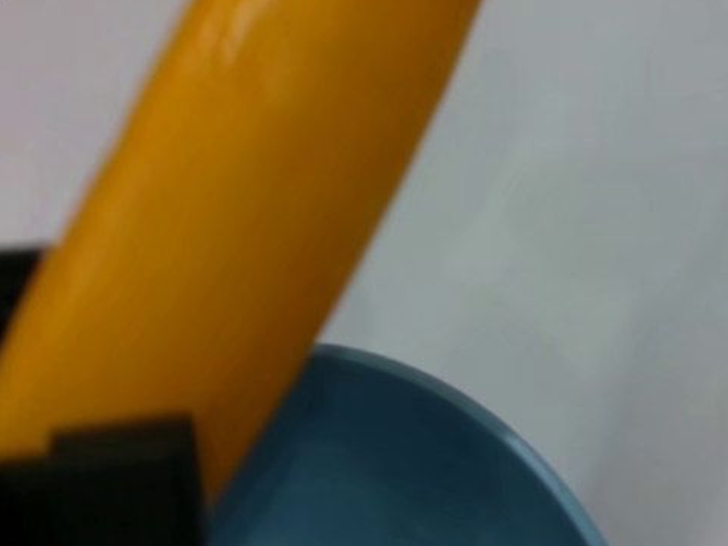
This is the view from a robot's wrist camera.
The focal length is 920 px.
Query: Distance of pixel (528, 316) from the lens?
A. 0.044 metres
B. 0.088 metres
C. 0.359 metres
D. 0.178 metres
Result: C
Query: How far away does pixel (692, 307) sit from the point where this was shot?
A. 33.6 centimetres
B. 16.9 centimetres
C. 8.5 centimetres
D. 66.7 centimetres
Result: A
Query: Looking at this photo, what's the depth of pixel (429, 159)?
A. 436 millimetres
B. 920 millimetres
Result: A
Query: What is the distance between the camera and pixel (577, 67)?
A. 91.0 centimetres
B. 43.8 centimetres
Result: B
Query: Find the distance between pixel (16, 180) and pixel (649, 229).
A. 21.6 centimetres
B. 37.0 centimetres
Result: B
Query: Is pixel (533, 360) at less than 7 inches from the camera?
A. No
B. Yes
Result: A
